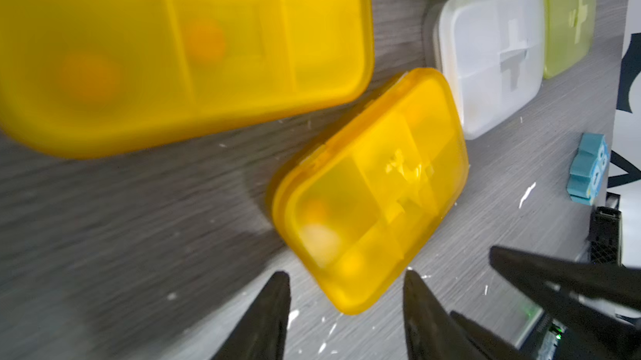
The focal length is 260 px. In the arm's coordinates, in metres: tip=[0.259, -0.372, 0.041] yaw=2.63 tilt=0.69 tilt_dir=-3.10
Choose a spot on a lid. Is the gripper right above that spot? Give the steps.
Lid: at (365, 197)
Going straight down, the gripper lands at: (339, 287)
Gap right in the picture ≈ 0.008 m
Gap up in the picture ≈ 0.033 m
Picture right, in the arm's axes = (cos(yaw), sin(yaw)) = (cos(2.63), sin(2.63)) = (-0.872, 0.490)
Picture up, in the arm's axes = (-sin(yaw), cos(yaw)) = (-0.490, -0.872)
Move = gap right × picture right + gap up × picture up = 0.008 × (-0.872, 0.490) + 0.033 × (-0.490, -0.872) = (-0.023, -0.025) m
Goal = tip + move = (0.259, -0.372) + (-0.023, -0.025) = (0.236, -0.397) m
Length of the move = √((-0.023)² + (-0.025)²) = 0.034 m
Lined up (within 0.02 m)? 0.034 ≥ 0.02, so no
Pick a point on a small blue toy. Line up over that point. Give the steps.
Small blue toy: at (591, 160)
Going straight down, the gripper lands at: (339, 287)
Gap right in the picture ≈ 0.346 m
Gap up in the picture ≈ 0.003 m
Picture right, in the arm's axes = (cos(yaw), sin(yaw)) = (cos(2.63), sin(2.63)) = (-0.872, 0.490)
Picture up, in the arm's axes = (-sin(yaw), cos(yaw)) = (-0.490, -0.872)
Move = gap right × picture right + gap up × picture up = 0.346 × (-0.872, 0.490) + 0.003 × (-0.490, -0.872) = (-0.303, 0.167) m
Goal = tip + move = (0.259, -0.372) + (-0.303, 0.167) = (-0.044, -0.205) m
Length of the move = √((-0.303)² + 0.167²) = 0.346 m
Lined up before moving (within 0.02 m)? 0.346 ≥ 0.02, so no
